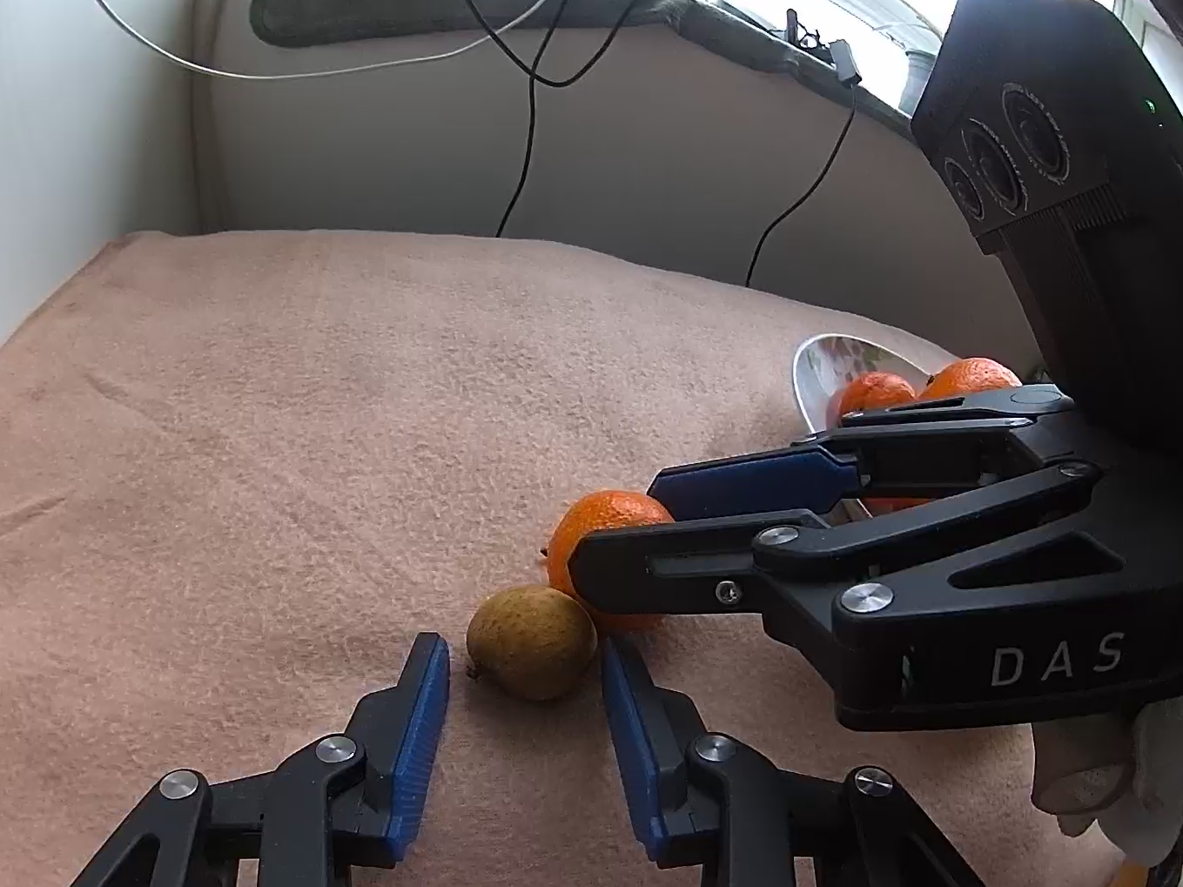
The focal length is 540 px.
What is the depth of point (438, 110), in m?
0.314
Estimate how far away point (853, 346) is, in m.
0.227
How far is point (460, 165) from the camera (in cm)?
35.0
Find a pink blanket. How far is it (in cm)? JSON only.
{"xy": [243, 463], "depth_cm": 15.0}
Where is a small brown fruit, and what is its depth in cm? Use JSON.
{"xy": [534, 640], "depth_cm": 11.1}
